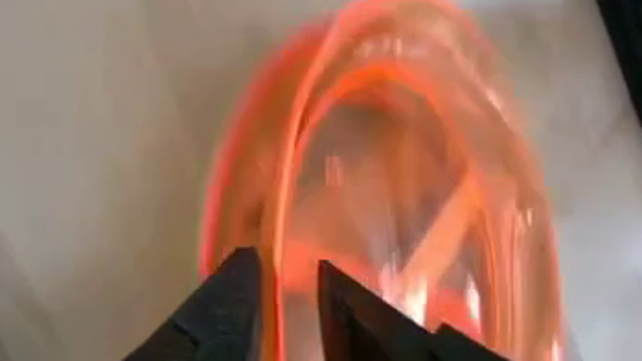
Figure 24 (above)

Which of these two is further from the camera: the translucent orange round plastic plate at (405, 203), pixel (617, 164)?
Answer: pixel (617, 164)
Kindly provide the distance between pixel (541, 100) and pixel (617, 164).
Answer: 12.2 cm
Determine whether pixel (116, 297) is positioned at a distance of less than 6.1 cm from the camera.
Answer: no
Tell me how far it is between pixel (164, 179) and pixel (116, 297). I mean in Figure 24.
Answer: 2.9 cm
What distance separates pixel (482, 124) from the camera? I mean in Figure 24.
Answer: 20.7 cm
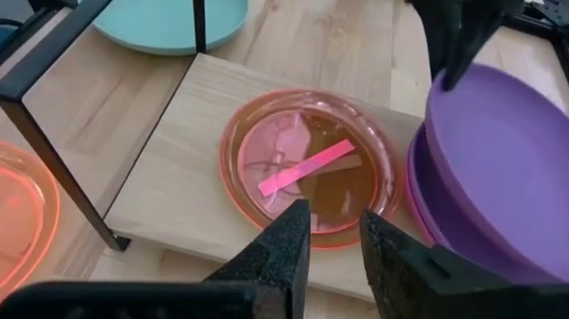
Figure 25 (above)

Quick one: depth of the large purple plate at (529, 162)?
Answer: 30.2 cm
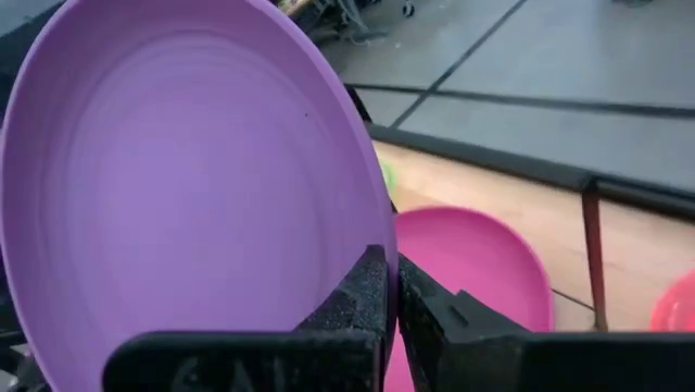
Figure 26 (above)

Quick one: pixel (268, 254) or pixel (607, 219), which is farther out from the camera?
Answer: pixel (607, 219)
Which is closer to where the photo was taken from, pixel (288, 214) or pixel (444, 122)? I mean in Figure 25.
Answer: pixel (288, 214)
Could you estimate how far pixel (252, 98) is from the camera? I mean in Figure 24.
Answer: 15.5 cm
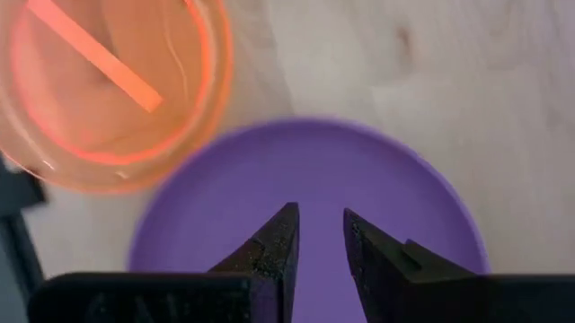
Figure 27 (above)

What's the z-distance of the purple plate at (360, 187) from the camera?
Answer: 17.0 cm
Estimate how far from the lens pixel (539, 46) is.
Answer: 16.7 cm
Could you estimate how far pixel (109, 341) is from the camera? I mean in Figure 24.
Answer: 11.5 cm
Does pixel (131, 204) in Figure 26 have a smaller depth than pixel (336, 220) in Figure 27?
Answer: yes
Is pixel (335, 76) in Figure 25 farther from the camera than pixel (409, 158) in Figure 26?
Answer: no
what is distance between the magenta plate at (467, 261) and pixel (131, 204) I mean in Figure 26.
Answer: 24.6 cm
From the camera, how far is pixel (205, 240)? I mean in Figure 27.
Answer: 17.8 cm
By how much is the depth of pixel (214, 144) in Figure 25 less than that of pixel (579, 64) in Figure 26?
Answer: 142.7 cm
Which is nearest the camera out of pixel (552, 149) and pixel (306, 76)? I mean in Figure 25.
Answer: pixel (552, 149)
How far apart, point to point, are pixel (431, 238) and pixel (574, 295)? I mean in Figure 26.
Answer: 12.2 cm
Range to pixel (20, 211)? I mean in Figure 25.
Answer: 27.9 cm
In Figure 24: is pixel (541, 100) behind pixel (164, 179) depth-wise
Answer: yes
